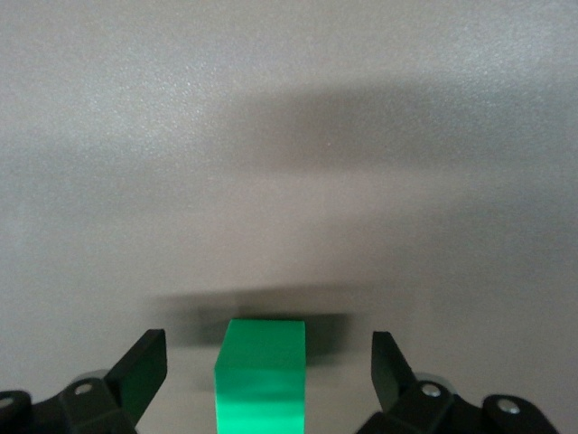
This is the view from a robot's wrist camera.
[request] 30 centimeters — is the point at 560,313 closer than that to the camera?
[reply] Yep
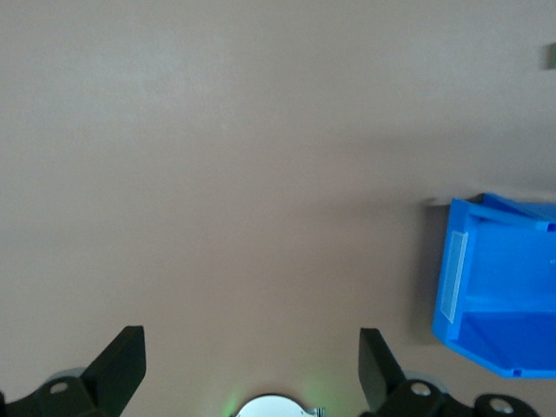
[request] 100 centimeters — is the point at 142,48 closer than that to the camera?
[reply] Yep
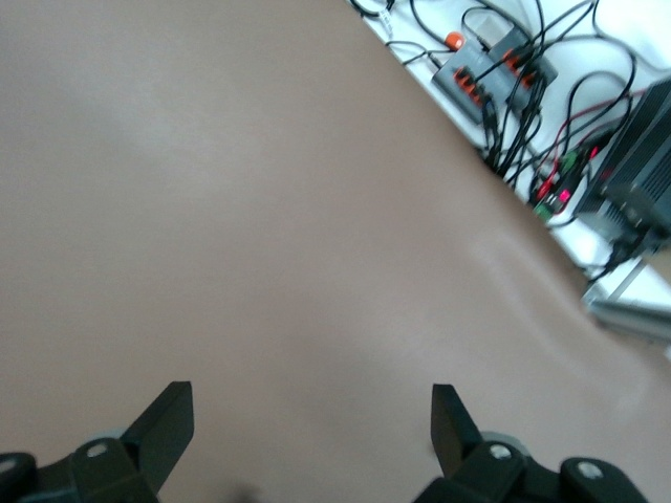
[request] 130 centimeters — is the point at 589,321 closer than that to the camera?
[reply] Yep
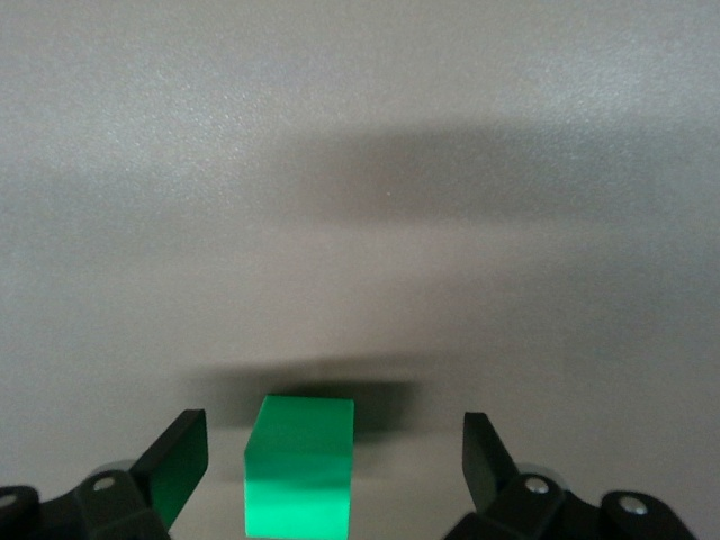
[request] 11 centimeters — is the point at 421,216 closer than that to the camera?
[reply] Nope
